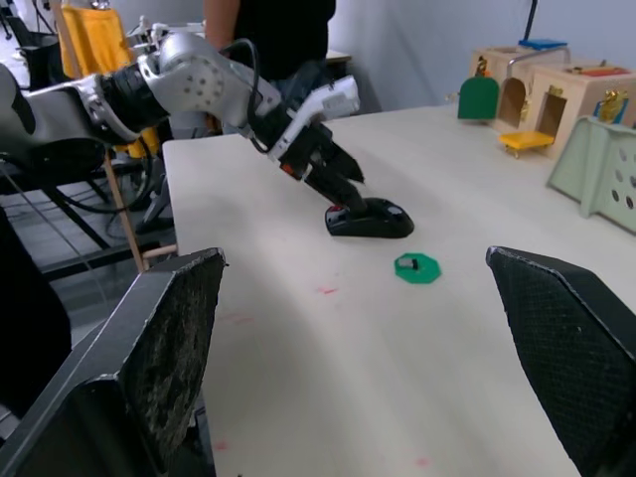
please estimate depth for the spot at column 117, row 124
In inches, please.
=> 15.2
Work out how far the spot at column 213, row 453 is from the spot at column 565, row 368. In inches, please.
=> 9.8
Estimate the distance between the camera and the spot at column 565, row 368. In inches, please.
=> 2.8
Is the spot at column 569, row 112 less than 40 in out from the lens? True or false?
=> true
